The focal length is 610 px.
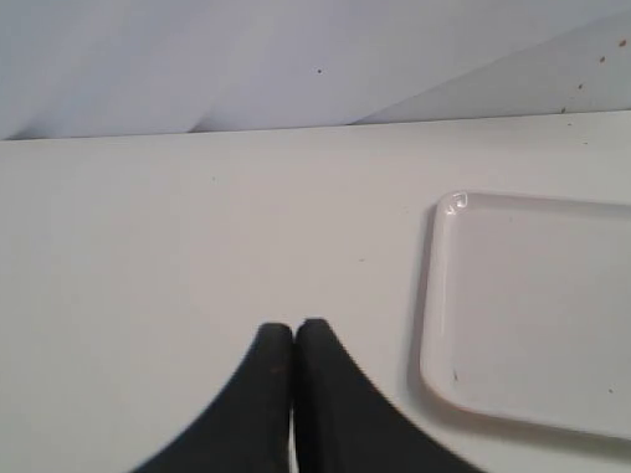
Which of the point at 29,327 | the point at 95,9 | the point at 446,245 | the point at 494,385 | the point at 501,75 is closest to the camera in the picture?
the point at 494,385

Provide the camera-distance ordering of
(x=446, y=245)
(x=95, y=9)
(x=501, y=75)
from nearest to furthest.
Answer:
(x=446, y=245) < (x=95, y=9) < (x=501, y=75)

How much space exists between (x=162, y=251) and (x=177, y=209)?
0.233ft

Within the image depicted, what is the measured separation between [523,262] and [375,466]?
43.5cm

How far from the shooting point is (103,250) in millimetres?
508

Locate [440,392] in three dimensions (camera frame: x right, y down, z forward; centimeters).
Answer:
(7.3, 9.2, 36.7)

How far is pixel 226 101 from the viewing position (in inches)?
27.09

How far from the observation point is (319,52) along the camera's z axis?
658mm

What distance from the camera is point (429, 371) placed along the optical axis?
382 mm

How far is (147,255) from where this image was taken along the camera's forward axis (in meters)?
0.502

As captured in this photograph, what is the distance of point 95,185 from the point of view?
24.01 inches

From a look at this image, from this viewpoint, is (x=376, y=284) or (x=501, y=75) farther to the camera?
(x=501, y=75)

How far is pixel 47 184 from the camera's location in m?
0.615

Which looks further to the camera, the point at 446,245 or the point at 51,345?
the point at 446,245

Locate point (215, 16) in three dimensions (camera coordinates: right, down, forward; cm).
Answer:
(-10.3, -22.6, 62.3)

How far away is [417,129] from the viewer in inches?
27.89

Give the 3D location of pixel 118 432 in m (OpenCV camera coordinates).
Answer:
(-0.112, 0.112, 0.348)

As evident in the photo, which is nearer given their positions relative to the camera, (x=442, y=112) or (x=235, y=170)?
(x=235, y=170)

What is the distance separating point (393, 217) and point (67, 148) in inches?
15.34

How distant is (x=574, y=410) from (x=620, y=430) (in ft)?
0.080

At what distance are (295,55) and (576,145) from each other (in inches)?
12.30

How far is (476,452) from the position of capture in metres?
0.333

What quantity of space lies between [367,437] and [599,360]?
35.7 cm
